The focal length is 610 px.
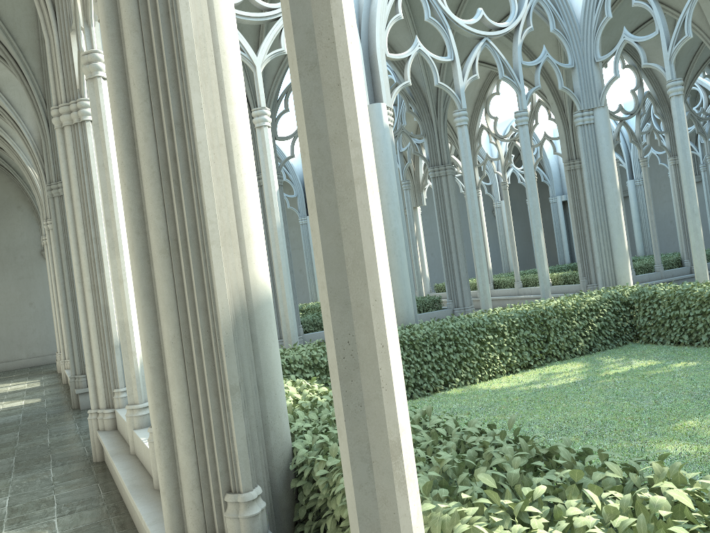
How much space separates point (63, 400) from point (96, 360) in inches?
245

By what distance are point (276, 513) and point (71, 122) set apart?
5.62 metres

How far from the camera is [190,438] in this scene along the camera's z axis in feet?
9.37

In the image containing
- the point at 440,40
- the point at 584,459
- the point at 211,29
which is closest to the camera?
the point at 584,459

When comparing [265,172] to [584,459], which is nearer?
[584,459]

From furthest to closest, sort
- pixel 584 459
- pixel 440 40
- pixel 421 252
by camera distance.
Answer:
pixel 421 252 → pixel 440 40 → pixel 584 459

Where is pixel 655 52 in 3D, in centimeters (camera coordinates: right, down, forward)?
(903, -643, 1848)

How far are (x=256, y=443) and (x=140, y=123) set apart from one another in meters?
1.60

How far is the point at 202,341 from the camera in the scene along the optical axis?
2803mm

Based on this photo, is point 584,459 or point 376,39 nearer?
point 584,459

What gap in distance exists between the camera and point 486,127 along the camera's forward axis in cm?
2041

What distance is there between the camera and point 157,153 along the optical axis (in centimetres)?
288

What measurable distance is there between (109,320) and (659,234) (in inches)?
1114

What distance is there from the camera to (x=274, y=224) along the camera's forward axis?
813 cm

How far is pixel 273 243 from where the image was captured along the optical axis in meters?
8.14

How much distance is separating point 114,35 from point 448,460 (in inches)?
96.6

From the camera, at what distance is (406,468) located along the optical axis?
159 cm

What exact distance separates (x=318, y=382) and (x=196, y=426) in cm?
432

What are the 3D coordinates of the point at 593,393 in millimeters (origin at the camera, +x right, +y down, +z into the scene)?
(2595, 1386, 6699)

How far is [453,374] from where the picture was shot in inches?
319

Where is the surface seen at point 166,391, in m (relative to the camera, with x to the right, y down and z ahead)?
(-0.90, 0.59, 2.92)

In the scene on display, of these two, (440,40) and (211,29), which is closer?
(211,29)

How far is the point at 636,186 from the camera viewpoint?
25147mm
